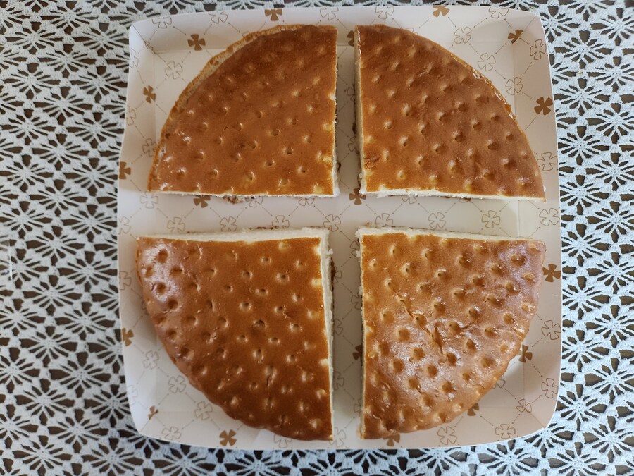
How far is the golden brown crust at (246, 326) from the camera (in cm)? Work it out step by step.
Opposite edges: (286, 236), (287, 438)
True size ≈ 14.6 cm
Size in the image = √((287 − 286)² + (438 − 236)²) = 202 px
Focal length ≈ 420 px
Depth = focal length × true size ÷ size in the image = 420 × 14.6 ÷ 202 = 30.4 cm
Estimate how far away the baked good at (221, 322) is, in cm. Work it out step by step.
Opposite edges: (293, 230), (293, 439)
True size ≈ 15.2 cm
Size in the image = 439 − 230 = 209 px
Depth = focal length × true size ÷ size in the image = 420 × 15.2 ÷ 209 = 30.5 cm
